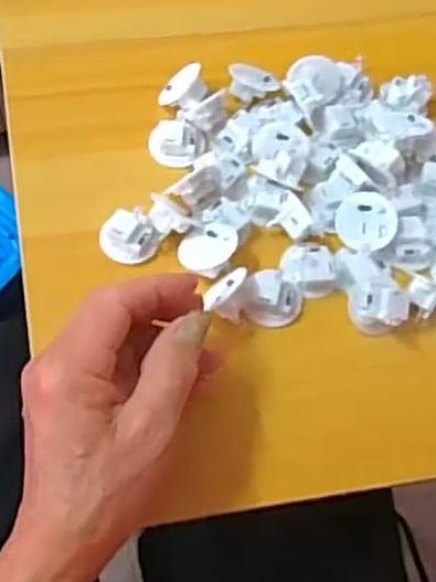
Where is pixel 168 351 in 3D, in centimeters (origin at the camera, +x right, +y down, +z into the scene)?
(-2.3, 2.7, 34.4)

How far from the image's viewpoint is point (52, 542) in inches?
12.08

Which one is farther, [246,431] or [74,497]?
[246,431]

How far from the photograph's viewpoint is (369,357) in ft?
1.41

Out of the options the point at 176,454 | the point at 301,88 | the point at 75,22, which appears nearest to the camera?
the point at 176,454

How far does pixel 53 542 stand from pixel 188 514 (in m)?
0.07

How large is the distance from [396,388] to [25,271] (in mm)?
211

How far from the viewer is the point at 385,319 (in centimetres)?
41.5

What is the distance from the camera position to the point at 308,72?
0.47 meters

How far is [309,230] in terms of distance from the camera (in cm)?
43.2

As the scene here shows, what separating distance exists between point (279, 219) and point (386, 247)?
0.06 meters

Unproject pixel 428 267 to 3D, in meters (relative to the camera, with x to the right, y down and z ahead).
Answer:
(0.118, -0.014, 0.446)

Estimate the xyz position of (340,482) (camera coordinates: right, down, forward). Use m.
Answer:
(0.062, 0.097, 0.409)

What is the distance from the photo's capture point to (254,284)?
1.352 ft

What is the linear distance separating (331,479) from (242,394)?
0.210 ft

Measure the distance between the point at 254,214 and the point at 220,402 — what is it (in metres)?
0.12

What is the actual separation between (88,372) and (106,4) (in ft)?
1.34

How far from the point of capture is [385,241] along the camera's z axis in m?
0.43

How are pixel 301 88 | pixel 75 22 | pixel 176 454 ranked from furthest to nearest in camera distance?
pixel 75 22, pixel 301 88, pixel 176 454

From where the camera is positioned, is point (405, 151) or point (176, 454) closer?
point (176, 454)

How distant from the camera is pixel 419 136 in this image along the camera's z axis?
45.4cm

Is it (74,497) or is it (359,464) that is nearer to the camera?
(74,497)

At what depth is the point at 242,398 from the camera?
1.298 ft
